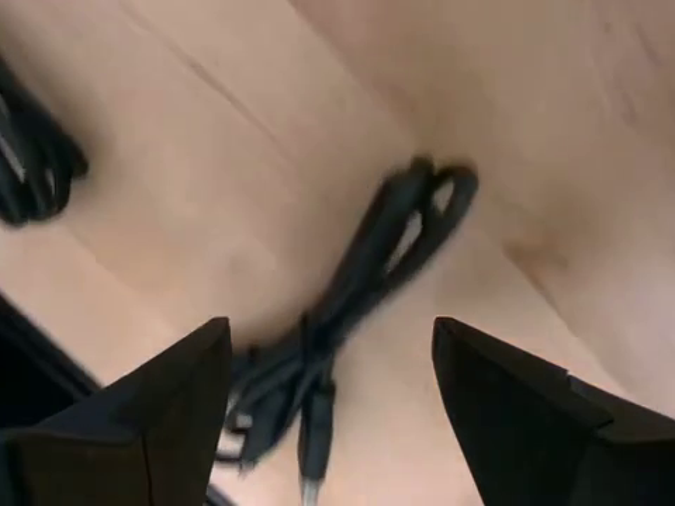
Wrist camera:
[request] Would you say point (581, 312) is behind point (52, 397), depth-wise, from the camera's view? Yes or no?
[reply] No.
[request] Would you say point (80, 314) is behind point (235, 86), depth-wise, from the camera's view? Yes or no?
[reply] Yes.
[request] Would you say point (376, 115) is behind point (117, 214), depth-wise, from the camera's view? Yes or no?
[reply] No.
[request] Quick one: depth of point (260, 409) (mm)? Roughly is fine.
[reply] 128 mm.
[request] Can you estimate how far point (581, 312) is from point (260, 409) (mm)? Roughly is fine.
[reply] 85 mm.
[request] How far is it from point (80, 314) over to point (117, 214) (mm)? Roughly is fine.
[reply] 45 mm.
